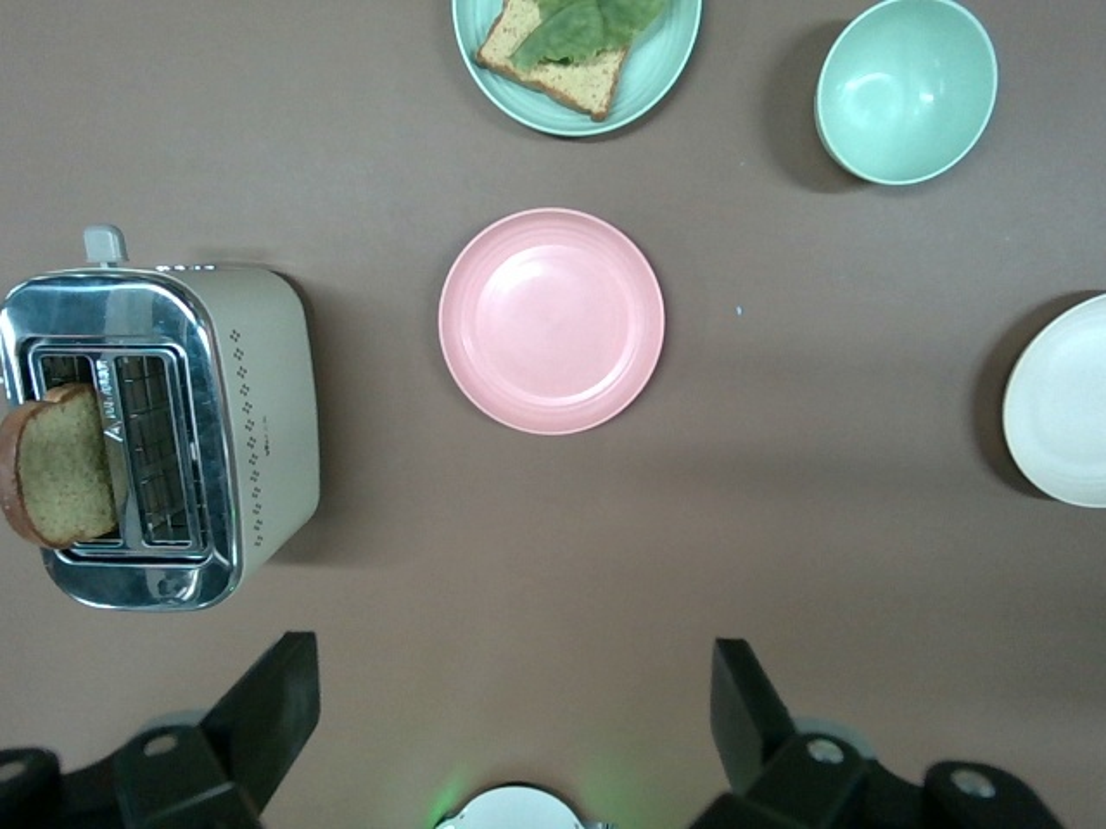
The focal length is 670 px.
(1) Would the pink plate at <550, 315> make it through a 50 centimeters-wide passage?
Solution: Yep.
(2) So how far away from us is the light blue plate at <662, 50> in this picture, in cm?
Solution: 54.8 centimeters.
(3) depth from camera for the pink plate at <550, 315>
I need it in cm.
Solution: 61.0 centimeters.
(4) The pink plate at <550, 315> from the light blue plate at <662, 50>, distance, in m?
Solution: 0.237 meters.
